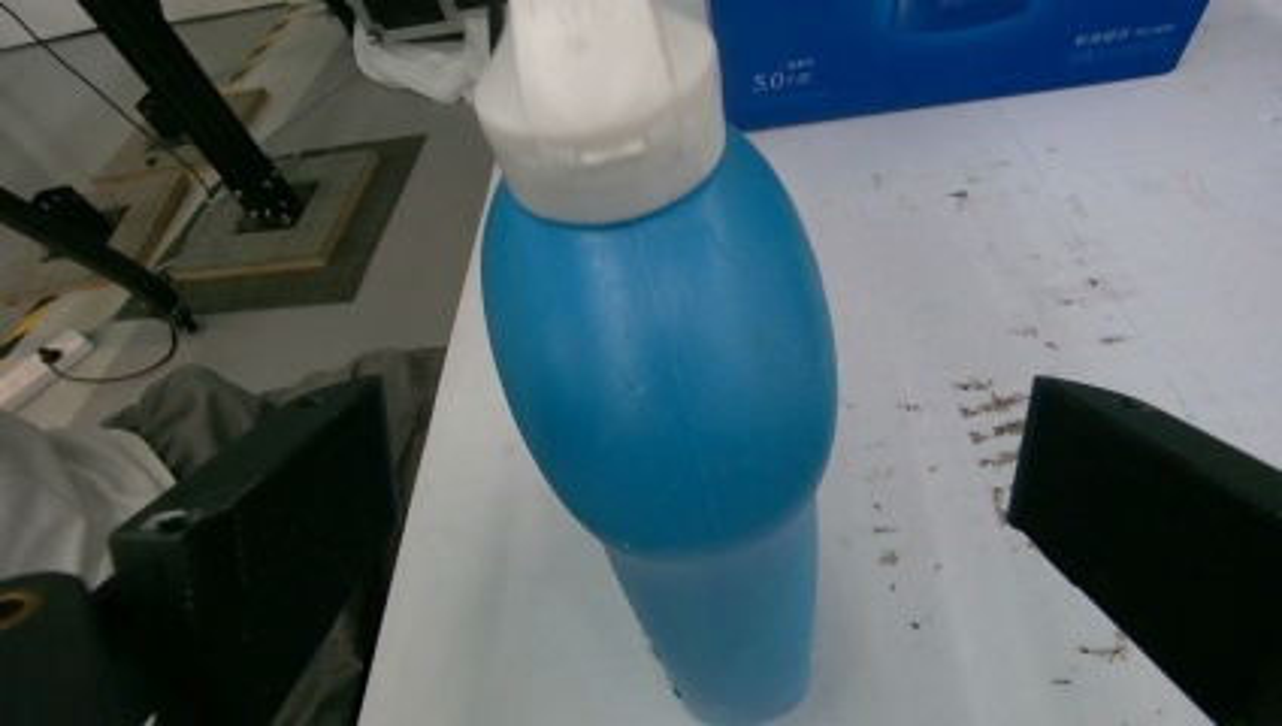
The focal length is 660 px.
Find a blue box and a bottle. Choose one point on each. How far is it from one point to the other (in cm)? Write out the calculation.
Blue box: pixel (826, 58), depth ≈ 34.8 cm
Bottle: pixel (660, 325), depth ≈ 8.6 cm
Difference in the image plane ≈ 18.5 cm
Depth difference = 34.8 − 8.6 = 26.2 cm
Distance = √(difference in the image plane² + depth difference²) = √(18.5² + 26.2²) = 32.1 cm
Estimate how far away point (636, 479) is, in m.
0.093
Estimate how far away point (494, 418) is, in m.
0.289
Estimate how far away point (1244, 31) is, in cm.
36.1
